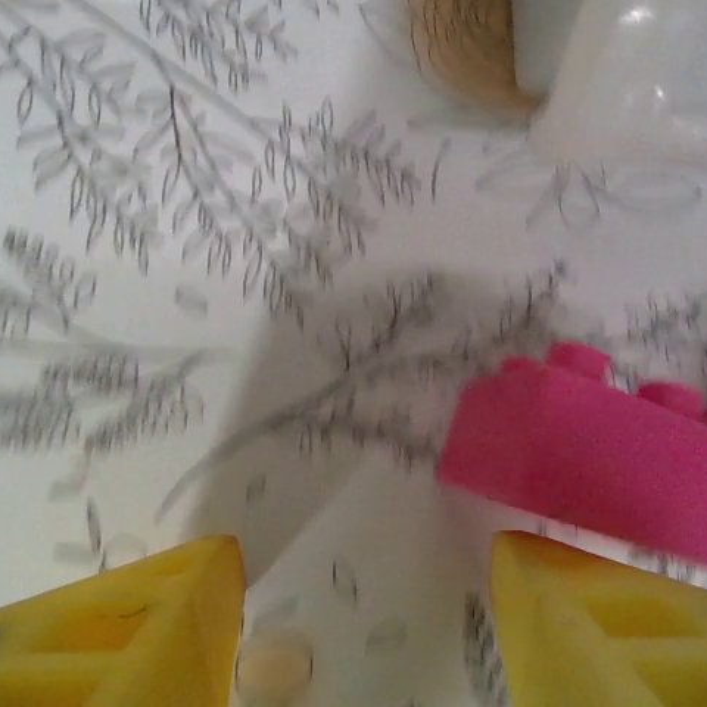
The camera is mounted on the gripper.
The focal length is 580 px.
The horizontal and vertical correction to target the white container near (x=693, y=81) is 44mm to the right and 71mm up.
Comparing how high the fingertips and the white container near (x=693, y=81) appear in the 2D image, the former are lower.
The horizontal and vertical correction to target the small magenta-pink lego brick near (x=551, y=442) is 27mm to the right and 23mm up.
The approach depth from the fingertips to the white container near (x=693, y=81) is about 16mm.
